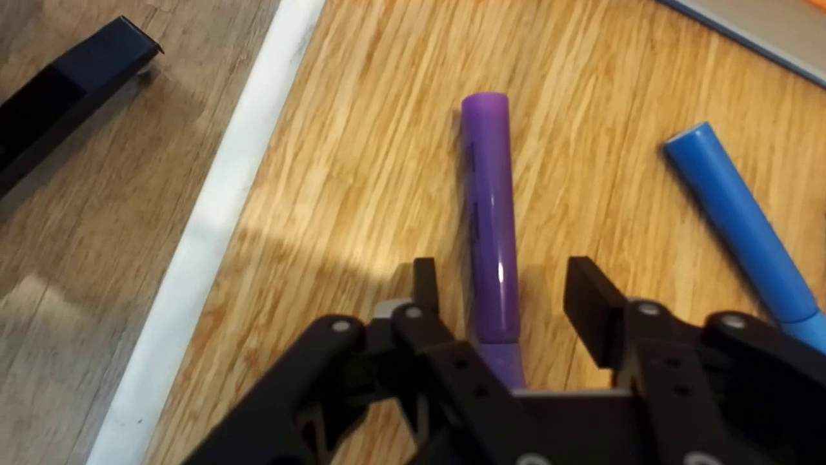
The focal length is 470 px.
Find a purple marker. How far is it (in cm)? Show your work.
Position in the image: (493, 219)
Edge pixels: (470, 242), (515, 239)
Apparent span = sqrt((515 - 470)^2 + (242 - 239)^2) = 45 px
True span: about 1.7 cm
Depth = focal length * true span / apparent span = 470 * 1.7 / 45 = 17.8 cm
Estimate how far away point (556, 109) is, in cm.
20.3
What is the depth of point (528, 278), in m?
0.191
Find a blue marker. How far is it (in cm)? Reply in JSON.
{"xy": [742, 219], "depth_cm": 20.0}
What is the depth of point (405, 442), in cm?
17.3
